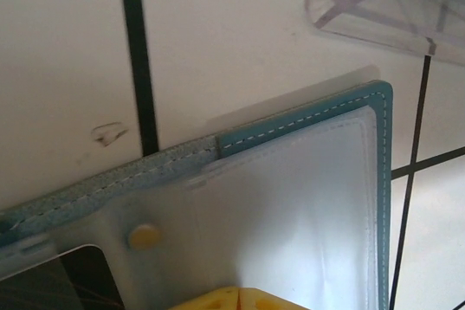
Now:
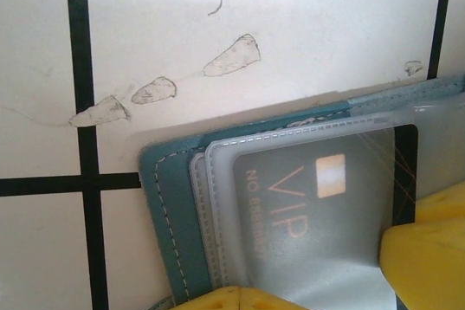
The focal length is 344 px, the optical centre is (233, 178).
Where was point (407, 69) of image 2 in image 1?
[98, 138]
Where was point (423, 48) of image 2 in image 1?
[119, 102]
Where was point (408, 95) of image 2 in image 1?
[99, 181]
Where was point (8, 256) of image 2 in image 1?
out of view
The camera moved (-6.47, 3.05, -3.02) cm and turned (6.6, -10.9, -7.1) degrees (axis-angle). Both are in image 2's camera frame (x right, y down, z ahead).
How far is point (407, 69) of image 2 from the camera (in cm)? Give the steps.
Match in image 1: (98, 138)
Lens distortion: small
Corrected for the turn = (98, 138) rotated by (-6.6, 10.9, 7.1) degrees = (173, 167)
Disparity in x = 173 - 407 = -234 px
Pixels from centre = 173 - 233 = -60 px
Depth = (focal length * move right - pixels from centre * move ahead) / disparity = (344 * (-6.47) - (-60) * (-3.02)) / (-234) = (-2225.68 - 181.2) / (-234) = -2406.88 / (-234) = 10.3 cm
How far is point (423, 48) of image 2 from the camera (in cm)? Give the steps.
Match in image 1: (119, 102)
Lens distortion: small
Corrected for the turn = (119, 102) rotated by (-6.6, 10.9, 7.1) degrees = (197, 136)
Disparity in x = 197 - 423 = -226 px
Pixels from centre = 197 - 233 = -36 px
Depth = (focal length * move right - pixels from centre * move ahead) / disparity = (344 * (-6.47) - (-36) * (-3.02)) / (-226) = (-2225.68 - 108.72) / (-226) = -2334.4 / (-226) = 10.3 cm
